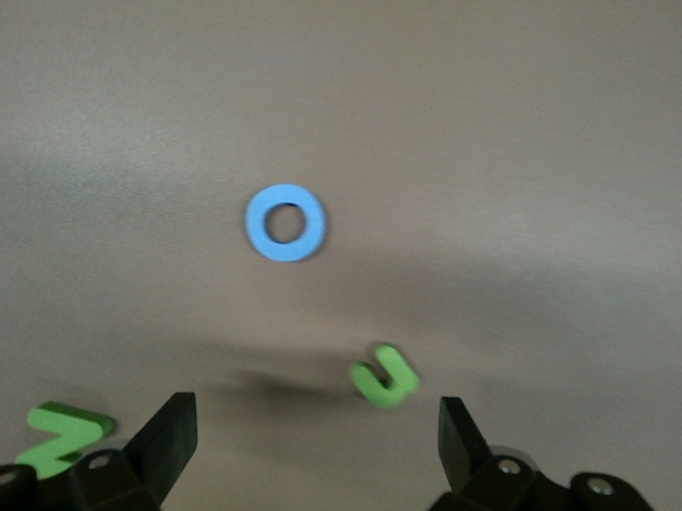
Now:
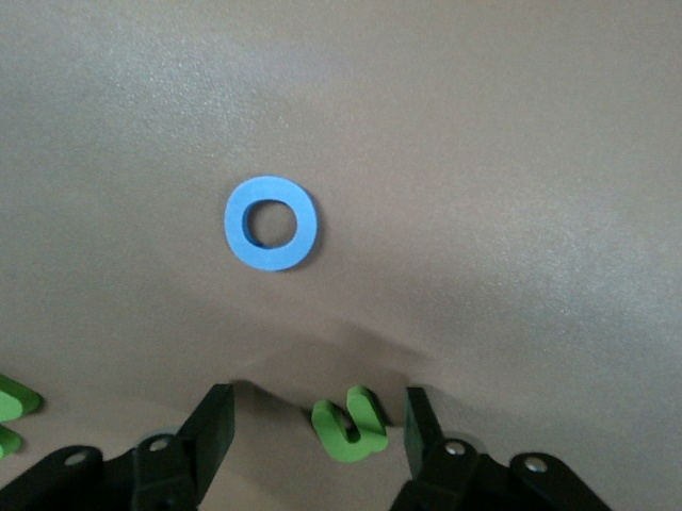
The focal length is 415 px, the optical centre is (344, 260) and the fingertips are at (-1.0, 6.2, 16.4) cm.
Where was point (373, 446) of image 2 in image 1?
[409, 388]
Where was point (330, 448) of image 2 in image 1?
[370, 397]
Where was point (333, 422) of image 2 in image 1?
[368, 374]
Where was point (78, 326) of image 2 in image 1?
[130, 345]
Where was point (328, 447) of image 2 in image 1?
[368, 396]
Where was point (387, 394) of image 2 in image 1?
[413, 348]
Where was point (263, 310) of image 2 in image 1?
[289, 296]
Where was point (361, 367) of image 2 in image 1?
[385, 327]
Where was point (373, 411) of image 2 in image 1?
[401, 357]
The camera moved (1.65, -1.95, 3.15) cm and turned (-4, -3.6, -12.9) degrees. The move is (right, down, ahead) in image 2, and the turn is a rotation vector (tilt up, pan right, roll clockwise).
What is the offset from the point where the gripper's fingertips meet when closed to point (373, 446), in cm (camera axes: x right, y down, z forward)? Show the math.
Match in image 1: (409, 388)
Lens distortion: small
Without the rotation = (409, 388) rotated by (4, 3.6, 12.9) degrees = (407, 372)
Shift in y = 372 - 446 = -74 px
Pixels from centre = 372 - 260 = 112 px
Depth = (focal length × move down - pixels from centre × move ahead) / shift = (415 × (-1.95) - 112 × 3.15) / (-74) = (-809.25 - 352.8) / (-74) = -1162.05 / (-74) = 15.7 cm
Right of the camera = (x - centre x) × depth / focal length = (373 - 344) × 15.7 / 415 = 1.1 cm
Down from the camera = (y - centre y) × depth / focal length = (446 - 260) × 15.7 / 415 = 7.0 cm
Offset = (right, down, depth) - fingertips = (1.1, 7.0, 15.7) - (-1.0, 6.2, 16.4) = (2.1, 0.8, -0.7) cm
Would closing now pinch that exact spot? maybe
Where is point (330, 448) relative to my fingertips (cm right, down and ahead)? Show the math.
Match in image 1: (370, 397)
Lens distortion: small
Without the rotation = (370, 397) rotated by (4, 3.6, 12.9) degrees = (368, 371)
Shift in y = 371 - 448 = -77 px
Pixels from centre = 371 - 260 = 111 px
Depth = (focal length × move down - pixels from centre × move ahead) / shift = (415 × (-1.95) - 111 × 3.15) / (-77) = (-809.25 - 349.65) / (-77) = -1158.9 / (-77) = 15.1 cm
Right of the camera = (x - centre x) × depth / focal length = (330 - 344) × 15.1 / 415 = -0.5 cm
Down from the camera = (y - centre y) × depth / focal length = (448 - 260) × 15.1 / 415 = 6.8 cm
Offset = (right, down, depth) - fingertips = (-0.5, 6.8, 15.1) - (-1.0, 6.2, 16.4) = (0.5, 0.6, -1.3) cm
Would closing now pinch that exact spot? yes
